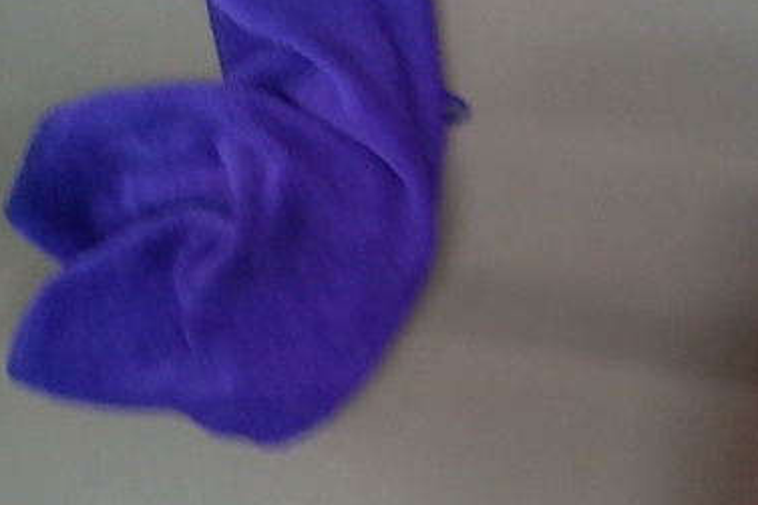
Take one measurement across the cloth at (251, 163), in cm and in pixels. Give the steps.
Real size ≈ 15.1 cm
Opposite edges: (85, 97), (436, 238)
Size in pixels = √((436 - 85)² + (238 - 97)²) = 378 px
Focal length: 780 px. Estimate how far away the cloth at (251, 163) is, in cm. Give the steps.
Distance = focal length × real size / size in pixels = 780 × 15.1 / 378 = 31.2 cm
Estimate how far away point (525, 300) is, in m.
0.34
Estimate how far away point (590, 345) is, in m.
0.35
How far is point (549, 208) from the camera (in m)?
0.32
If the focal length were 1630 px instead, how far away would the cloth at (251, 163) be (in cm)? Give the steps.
Distance = focal length × real size / size in pixels = 1630 × 15.1 / 378 = 65.1 cm
